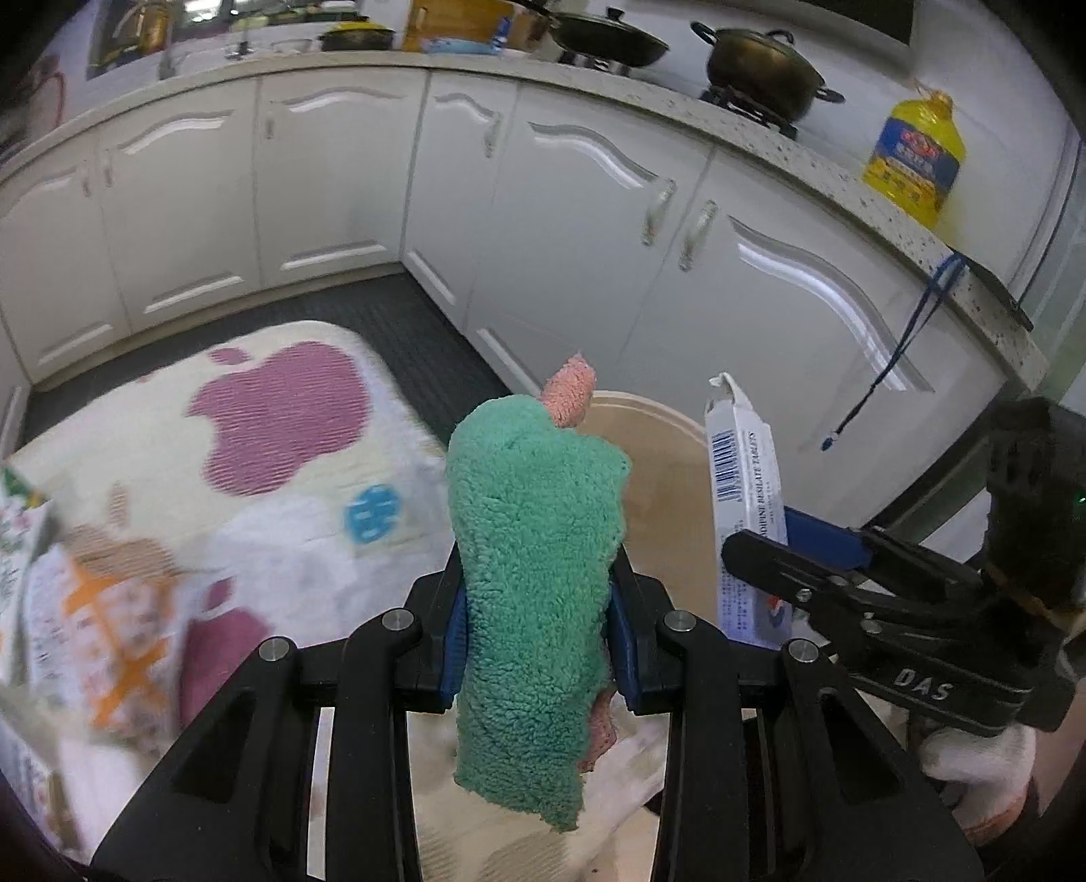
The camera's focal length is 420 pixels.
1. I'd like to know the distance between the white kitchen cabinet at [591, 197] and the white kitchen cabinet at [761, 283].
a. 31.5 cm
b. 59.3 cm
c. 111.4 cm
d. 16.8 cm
a. 31.5 cm
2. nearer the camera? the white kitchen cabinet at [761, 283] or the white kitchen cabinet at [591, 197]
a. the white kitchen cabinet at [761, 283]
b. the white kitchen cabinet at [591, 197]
a. the white kitchen cabinet at [761, 283]
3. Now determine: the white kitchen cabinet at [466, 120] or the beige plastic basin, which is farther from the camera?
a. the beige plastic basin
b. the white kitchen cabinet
b. the white kitchen cabinet
